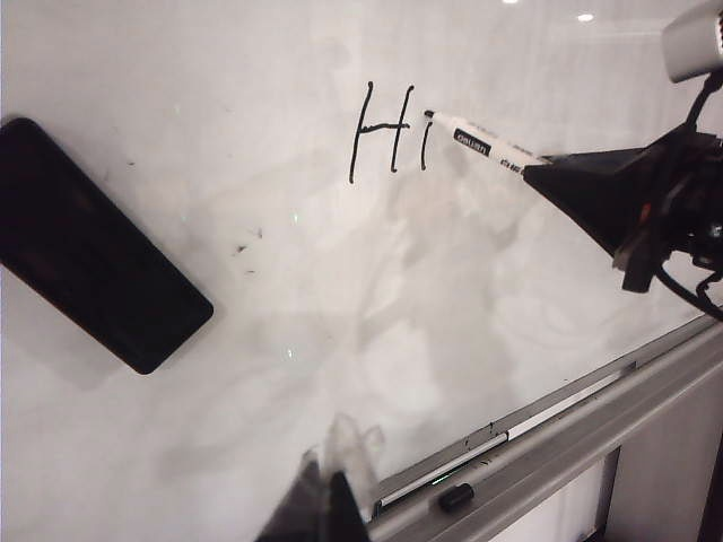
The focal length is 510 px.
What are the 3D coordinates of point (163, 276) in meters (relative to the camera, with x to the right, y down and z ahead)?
(-0.101, 0.002, 0.251)

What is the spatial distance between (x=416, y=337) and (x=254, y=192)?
187 mm

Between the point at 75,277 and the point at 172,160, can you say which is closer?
the point at 75,277

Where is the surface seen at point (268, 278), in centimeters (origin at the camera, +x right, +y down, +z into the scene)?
(-6.3, 0.4, 31.2)

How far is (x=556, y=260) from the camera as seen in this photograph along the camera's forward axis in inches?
20.19

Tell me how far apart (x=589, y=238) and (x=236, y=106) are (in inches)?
16.00

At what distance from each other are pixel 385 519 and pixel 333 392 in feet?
0.49

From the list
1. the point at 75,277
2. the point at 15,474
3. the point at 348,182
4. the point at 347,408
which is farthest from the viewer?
the point at 347,408

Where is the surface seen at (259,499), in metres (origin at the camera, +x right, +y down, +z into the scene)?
(-0.077, 0.158, 0.357)

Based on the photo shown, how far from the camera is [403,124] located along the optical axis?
1.133 feet

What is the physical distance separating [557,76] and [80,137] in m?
0.37

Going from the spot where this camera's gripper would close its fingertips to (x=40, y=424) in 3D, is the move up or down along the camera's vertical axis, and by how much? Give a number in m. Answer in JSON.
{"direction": "down", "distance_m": 0.037}

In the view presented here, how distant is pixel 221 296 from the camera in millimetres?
296

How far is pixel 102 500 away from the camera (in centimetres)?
28.6

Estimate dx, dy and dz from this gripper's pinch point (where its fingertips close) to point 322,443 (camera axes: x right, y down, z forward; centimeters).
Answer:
(-2.7, 8.9, 28.5)

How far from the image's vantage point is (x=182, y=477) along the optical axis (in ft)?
1.03

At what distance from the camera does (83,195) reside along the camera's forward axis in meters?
0.22

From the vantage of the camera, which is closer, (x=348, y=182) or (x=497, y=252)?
(x=348, y=182)

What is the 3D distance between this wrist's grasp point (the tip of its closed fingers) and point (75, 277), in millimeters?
183

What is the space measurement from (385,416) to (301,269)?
161 mm

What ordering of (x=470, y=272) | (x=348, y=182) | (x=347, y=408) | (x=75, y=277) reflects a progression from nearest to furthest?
(x=75, y=277) → (x=348, y=182) → (x=347, y=408) → (x=470, y=272)

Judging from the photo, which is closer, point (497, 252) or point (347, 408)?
point (347, 408)

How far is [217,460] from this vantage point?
326 millimetres

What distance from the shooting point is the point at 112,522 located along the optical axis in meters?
0.29

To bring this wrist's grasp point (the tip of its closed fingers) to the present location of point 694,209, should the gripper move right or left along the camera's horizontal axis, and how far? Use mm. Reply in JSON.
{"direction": "right", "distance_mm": 160}

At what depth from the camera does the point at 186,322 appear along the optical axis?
0.26 metres

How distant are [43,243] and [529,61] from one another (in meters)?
0.36
